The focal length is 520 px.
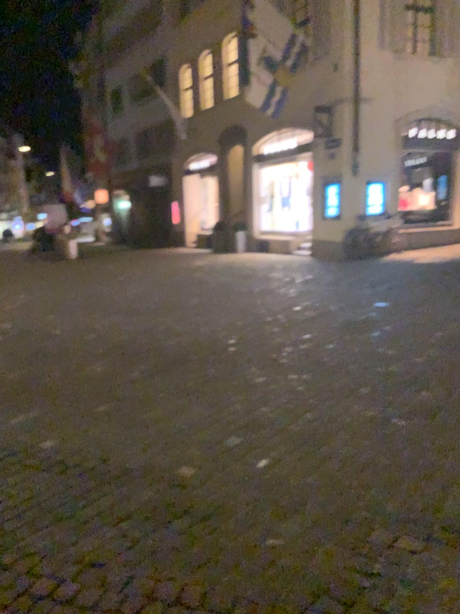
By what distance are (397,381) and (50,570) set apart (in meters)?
3.02

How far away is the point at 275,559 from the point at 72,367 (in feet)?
10.7

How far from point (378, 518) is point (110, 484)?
56.9 inches

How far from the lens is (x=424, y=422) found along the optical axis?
3523 millimetres

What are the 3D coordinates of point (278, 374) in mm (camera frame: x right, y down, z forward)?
(429, 648, 4543)

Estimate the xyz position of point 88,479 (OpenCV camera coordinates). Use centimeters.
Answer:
(-80, 103, 296)

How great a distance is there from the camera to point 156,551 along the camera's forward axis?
232cm

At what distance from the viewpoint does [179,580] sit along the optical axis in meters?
2.13

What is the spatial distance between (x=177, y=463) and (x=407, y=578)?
1450 millimetres

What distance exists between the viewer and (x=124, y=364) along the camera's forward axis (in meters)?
4.98

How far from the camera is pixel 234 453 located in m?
3.19

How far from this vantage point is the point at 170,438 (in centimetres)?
342

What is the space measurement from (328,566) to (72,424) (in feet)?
7.20

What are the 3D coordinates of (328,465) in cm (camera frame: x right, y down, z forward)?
(58, 96, 300)

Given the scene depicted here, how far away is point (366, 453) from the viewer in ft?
10.3

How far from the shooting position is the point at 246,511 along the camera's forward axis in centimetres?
259

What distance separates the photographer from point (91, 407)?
13.1 ft
